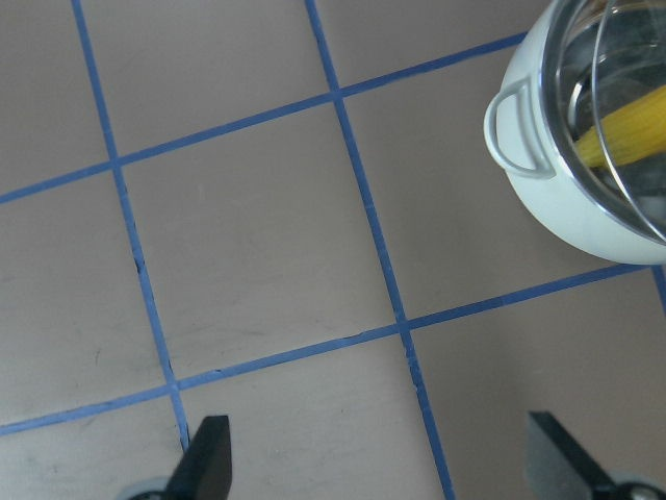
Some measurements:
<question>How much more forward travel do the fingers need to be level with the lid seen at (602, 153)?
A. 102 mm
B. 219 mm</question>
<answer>B.</answer>
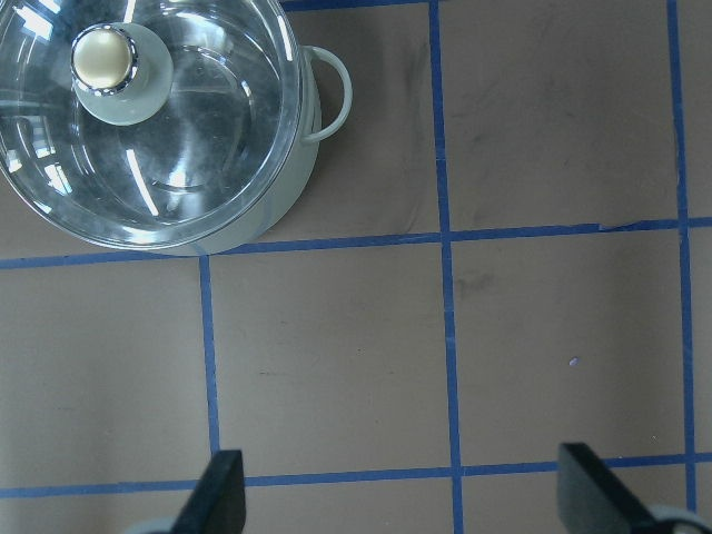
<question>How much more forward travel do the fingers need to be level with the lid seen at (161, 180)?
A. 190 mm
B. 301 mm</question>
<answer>B.</answer>
